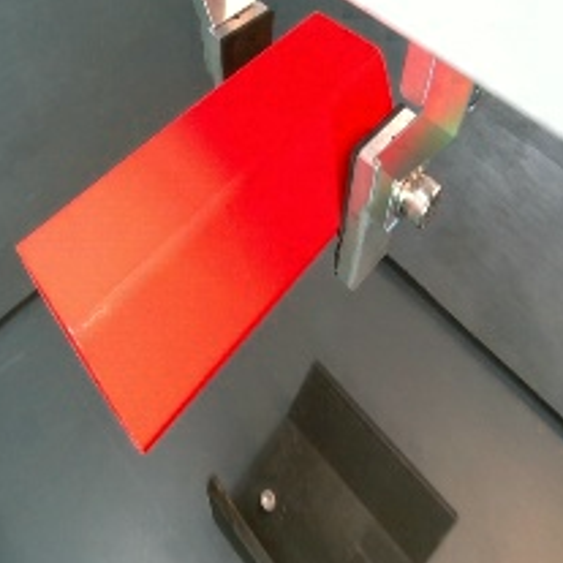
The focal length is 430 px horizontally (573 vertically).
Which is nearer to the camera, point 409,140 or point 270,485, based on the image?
point 409,140

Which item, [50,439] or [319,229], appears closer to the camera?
[319,229]

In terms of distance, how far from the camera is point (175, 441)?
1.028ft

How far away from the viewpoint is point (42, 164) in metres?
0.34

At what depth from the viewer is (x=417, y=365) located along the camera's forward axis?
1.169 ft

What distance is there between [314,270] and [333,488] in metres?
0.15

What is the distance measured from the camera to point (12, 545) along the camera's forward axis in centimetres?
27.5

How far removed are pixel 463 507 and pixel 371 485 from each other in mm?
74

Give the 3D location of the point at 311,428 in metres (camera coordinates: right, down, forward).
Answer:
(0.022, 0.081, 0.313)

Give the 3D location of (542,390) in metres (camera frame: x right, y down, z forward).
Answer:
(0.207, 0.065, 0.341)

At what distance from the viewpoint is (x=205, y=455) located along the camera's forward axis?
1.020ft

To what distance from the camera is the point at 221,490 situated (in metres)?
0.23

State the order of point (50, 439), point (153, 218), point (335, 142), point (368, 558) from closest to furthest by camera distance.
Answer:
point (153, 218), point (335, 142), point (368, 558), point (50, 439)

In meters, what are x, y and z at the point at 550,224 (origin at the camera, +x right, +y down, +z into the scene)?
(0.210, -0.034, 0.336)

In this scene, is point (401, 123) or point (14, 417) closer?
point (401, 123)

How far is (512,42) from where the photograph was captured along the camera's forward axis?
6.6 centimetres

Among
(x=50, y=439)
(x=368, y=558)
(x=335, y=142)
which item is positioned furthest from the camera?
(x=50, y=439)

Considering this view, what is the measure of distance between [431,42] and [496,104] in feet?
1.05

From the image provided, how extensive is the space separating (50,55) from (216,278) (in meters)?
0.32

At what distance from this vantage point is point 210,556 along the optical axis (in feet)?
0.93

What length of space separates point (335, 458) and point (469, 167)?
211 mm

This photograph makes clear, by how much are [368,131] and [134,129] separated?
314mm

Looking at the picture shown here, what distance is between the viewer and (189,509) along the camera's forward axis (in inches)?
11.59
